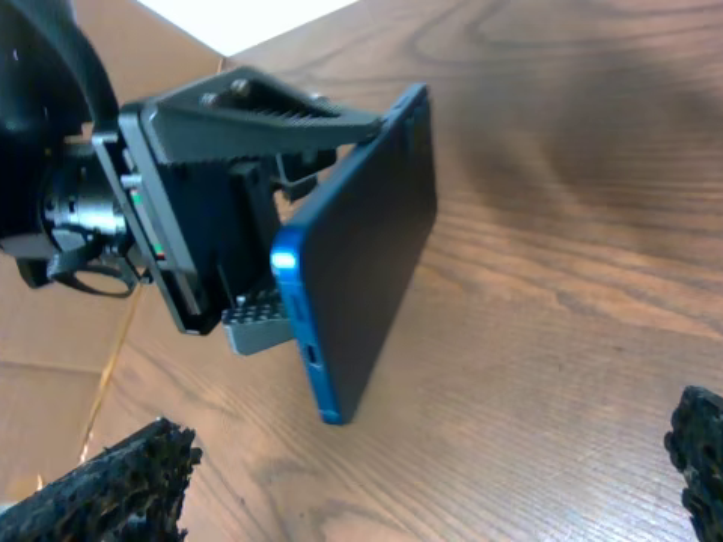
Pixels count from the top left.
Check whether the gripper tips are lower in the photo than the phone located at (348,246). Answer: yes
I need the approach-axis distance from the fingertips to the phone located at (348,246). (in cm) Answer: about 6.9cm
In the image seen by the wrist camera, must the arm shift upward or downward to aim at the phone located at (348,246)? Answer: up
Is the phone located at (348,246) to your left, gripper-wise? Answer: yes
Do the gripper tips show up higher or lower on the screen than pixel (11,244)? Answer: lower
